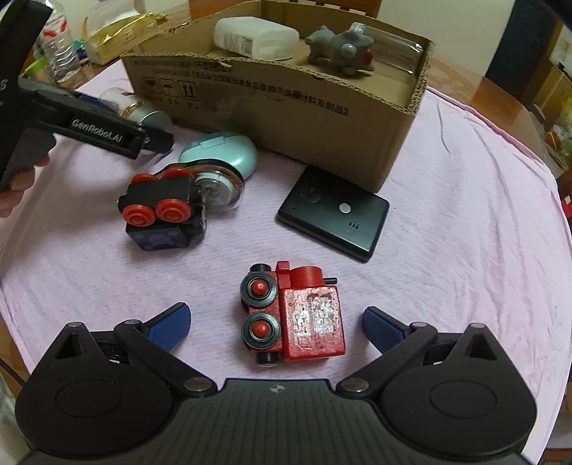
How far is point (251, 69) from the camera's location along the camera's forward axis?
0.14 metres

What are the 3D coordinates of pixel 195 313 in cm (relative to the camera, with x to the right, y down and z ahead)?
(-4.9, 4.0, 14.8)

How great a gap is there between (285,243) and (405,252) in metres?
0.08

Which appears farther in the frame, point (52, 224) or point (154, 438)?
point (52, 224)

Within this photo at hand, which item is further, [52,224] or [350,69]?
[350,69]

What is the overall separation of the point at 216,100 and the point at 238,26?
0.461 feet

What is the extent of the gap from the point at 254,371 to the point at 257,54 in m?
0.28

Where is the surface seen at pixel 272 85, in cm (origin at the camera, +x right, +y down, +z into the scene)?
(-0.3, -9.7, 14.2)

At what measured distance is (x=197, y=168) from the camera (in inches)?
5.87

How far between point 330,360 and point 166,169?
0.463ft

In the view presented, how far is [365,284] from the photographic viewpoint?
0.16 meters

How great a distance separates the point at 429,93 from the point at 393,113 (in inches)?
9.31

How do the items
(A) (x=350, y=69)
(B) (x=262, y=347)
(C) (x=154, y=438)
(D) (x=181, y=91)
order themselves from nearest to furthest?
(C) (x=154, y=438)
(B) (x=262, y=347)
(D) (x=181, y=91)
(A) (x=350, y=69)

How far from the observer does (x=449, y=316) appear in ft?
0.48

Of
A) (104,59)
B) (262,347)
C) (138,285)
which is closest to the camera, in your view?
(262,347)

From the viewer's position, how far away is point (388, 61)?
25.4cm

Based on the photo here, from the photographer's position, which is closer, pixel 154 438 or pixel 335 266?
pixel 154 438

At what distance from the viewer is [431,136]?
8.73 inches

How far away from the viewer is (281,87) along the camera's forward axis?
0.14 m

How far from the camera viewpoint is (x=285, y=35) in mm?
222

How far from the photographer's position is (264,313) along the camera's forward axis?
12.1 cm

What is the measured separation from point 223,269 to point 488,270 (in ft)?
0.64

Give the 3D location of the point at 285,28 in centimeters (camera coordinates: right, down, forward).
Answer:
(0.8, -23.6, 21.8)
